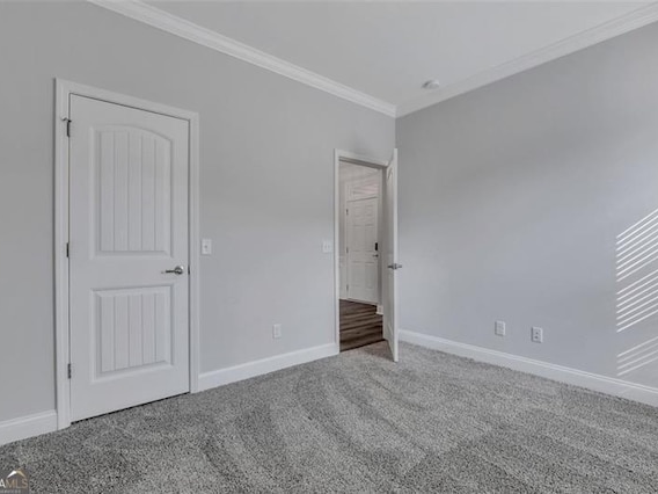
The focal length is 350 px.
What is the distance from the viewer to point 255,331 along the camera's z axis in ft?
9.82

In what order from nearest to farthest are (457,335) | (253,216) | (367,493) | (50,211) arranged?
(367,493)
(50,211)
(253,216)
(457,335)

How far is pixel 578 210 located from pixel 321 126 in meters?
2.34

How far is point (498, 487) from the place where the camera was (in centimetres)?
159

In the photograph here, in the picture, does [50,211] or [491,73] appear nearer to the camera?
[50,211]

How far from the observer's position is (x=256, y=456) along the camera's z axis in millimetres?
1840

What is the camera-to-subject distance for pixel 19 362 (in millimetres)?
1986

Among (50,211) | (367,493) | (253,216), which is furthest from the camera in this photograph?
(253,216)

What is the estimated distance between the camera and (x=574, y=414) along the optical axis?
230 centimetres

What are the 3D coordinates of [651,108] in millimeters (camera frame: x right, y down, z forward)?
(2241, -962, 2439)

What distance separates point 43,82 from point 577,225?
379cm

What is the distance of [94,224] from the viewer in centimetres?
224

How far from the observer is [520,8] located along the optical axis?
2403 mm

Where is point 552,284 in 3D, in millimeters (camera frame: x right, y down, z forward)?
(1844, 311, 2901)

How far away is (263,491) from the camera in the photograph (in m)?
1.57

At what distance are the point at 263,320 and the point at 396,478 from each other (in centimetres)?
172

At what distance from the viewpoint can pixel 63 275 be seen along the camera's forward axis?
6.94 feet

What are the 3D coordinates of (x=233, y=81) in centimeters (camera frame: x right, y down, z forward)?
(-78, -135, 286)

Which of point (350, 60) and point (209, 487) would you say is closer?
point (209, 487)

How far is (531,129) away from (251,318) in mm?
2901

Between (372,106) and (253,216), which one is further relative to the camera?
(372,106)

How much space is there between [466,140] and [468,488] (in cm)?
298

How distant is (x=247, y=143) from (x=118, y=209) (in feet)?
3.71
